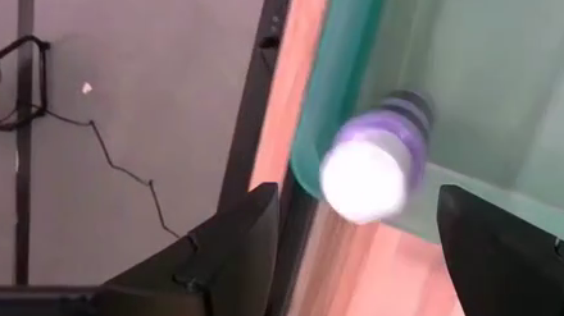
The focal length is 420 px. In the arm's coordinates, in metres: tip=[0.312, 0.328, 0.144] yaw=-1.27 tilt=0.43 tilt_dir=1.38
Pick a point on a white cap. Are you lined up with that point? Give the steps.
White cap: at (365, 163)
Going straight down, the gripper lands at: (377, 194)
Offset right in the image: about -0.004 m
Offset up in the image: about 0.010 m
Image right, in the arm's axes = (cos(yaw), sin(yaw)) = (cos(-1.27), sin(-1.27)) = (0.296, -0.955)
Image up, in the arm's axes = (-sin(yaw), cos(yaw)) = (0.955, 0.296)
Move = offset right * image right + offset up * image up = -0.004 * (0.296, -0.955) + 0.010 * (0.955, 0.296) = (0.008, 0.007) m
Goal = tip + move = (0.312, 0.328) + (0.008, 0.007) = (0.320, 0.335) m
Distance to move = sqrt(0.008^2 + 0.007^2) = 0.011 m
Lined up (within 0.02 m)? 0.011 < 0.02, so yes
